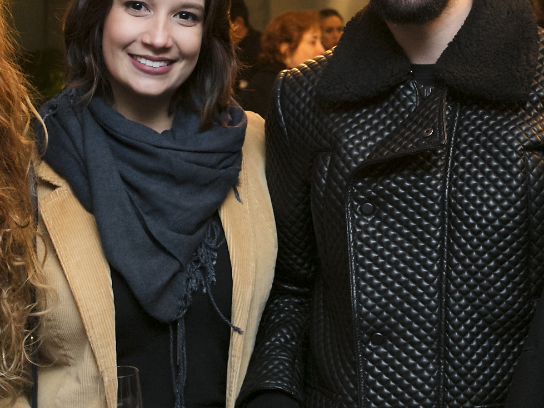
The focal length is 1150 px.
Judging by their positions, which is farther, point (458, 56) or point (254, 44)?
point (254, 44)

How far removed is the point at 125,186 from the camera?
2.00 m

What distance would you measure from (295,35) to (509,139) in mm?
4542

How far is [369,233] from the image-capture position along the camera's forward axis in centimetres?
184

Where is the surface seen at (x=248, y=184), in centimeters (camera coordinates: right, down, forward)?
(-4, -4, 208)

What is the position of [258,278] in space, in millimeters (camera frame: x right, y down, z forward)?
(-23, 129, 2007)

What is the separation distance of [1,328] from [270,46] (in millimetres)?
4625

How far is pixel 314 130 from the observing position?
1954 millimetres

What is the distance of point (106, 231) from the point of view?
191cm

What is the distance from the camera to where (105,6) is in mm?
2040

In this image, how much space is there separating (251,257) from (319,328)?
0.17 m

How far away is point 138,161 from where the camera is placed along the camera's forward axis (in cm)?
201

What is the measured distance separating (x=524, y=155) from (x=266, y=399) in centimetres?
57

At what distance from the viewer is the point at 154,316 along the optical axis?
190 cm

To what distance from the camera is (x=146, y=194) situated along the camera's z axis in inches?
77.7

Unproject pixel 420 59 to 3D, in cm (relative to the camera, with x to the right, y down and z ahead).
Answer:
(25, -24, 191)

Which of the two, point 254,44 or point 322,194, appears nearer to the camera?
point 322,194

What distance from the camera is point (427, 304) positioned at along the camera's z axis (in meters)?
1.80

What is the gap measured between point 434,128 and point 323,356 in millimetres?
426

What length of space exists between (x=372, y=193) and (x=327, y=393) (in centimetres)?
34
